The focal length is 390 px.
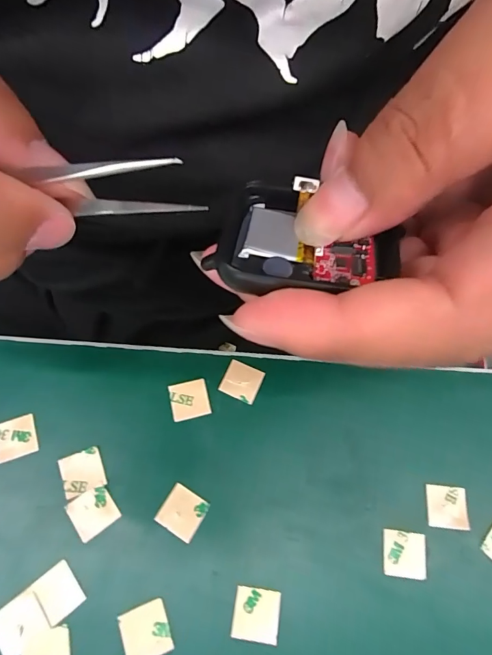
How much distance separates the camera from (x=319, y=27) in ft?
0.511

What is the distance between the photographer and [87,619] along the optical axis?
0.134 m

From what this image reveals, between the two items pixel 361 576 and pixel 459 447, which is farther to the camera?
pixel 459 447

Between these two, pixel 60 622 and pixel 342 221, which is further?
pixel 60 622

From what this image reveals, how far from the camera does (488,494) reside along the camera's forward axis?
0.158 meters

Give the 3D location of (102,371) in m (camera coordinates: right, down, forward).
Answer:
(-0.061, 0.019, 0.167)

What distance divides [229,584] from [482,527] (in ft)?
0.323

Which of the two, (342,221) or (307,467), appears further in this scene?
(307,467)

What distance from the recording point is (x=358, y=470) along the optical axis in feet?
0.517

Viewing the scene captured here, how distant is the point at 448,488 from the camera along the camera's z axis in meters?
0.158

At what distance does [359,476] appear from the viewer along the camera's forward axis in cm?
15.7

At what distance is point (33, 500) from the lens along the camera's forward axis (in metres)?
0.147

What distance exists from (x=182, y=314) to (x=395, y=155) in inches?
9.35

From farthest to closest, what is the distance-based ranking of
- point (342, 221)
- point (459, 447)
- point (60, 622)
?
point (459, 447)
point (60, 622)
point (342, 221)

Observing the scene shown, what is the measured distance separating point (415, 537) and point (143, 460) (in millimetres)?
108

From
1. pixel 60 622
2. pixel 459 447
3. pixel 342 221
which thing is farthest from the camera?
pixel 459 447

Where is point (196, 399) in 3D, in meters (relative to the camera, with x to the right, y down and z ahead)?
(-0.021, 0.030, 0.165)

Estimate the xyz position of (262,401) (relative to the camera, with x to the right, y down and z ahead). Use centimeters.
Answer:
(0.7, 3.1, 16.6)

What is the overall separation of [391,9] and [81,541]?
8.96 inches

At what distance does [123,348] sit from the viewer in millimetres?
172

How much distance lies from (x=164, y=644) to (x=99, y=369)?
10.1cm

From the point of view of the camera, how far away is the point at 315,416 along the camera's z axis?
0.534 feet
